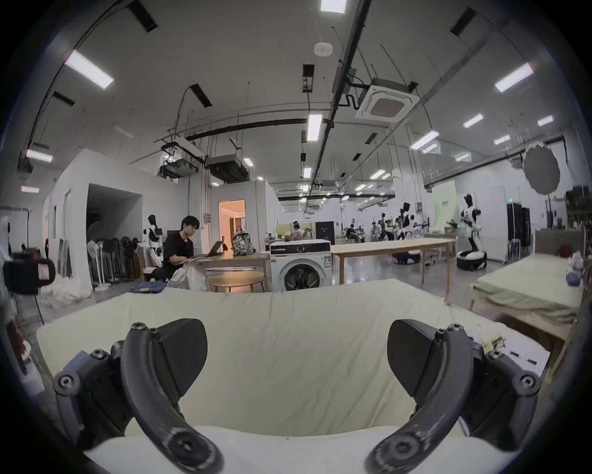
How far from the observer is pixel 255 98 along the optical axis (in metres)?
4.33

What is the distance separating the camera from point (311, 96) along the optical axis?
4450 millimetres

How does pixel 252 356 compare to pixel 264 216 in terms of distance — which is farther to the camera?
pixel 264 216

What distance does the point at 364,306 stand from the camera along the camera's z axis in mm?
771

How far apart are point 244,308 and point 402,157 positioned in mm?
7492

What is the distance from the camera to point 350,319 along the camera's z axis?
66.5cm

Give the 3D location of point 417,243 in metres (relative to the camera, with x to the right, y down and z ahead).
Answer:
(1.481, 0.071, 1.805)

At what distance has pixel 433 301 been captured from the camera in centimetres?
64.7

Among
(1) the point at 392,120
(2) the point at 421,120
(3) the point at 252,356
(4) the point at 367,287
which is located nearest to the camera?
(3) the point at 252,356

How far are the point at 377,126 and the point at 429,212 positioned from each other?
4061 millimetres

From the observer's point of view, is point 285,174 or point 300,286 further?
point 285,174

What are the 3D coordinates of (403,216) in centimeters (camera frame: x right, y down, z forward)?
(272.6, -52.5, 389.7)

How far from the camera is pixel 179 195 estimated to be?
5.55m

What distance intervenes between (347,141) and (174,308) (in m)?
8.86

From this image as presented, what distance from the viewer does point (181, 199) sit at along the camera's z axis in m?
5.64

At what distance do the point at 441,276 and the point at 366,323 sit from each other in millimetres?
3091

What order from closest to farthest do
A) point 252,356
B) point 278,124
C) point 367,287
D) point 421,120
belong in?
point 252,356 → point 367,287 → point 278,124 → point 421,120

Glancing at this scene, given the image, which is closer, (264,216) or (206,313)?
(206,313)

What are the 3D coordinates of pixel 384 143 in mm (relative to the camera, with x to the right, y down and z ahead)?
(3746, -3976, 6145)

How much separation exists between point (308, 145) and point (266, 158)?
7.102 feet

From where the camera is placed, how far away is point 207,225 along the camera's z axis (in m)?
6.24

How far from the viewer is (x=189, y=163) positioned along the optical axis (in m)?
5.03

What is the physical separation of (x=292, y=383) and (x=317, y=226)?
8.13 meters
